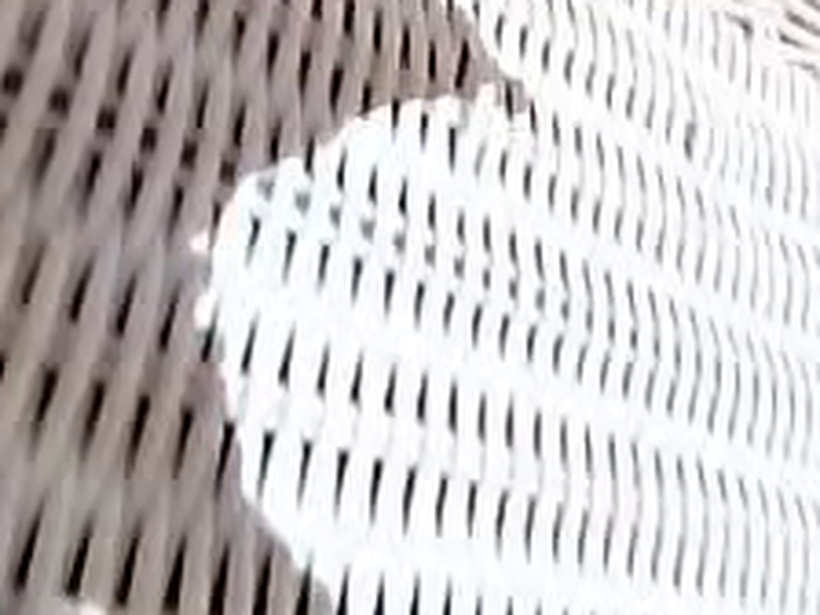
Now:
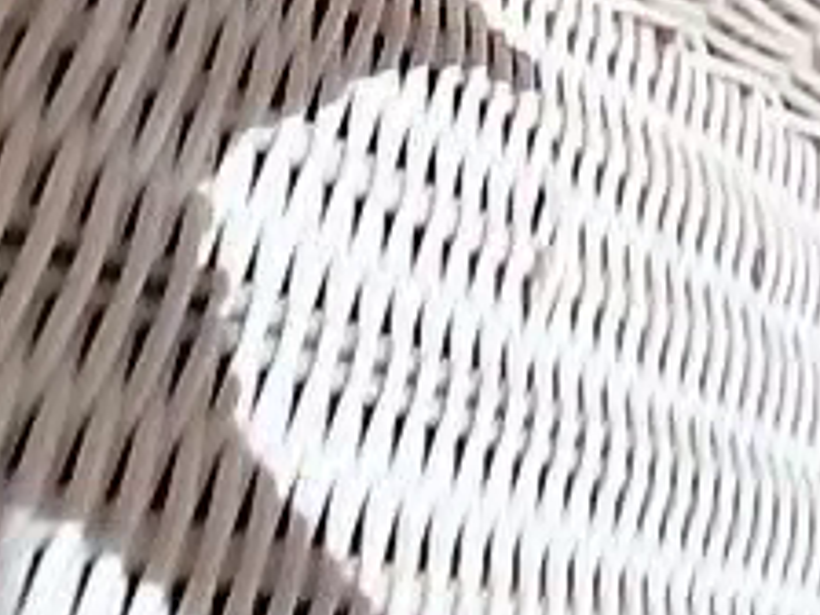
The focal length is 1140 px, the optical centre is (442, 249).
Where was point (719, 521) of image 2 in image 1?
[711, 557]
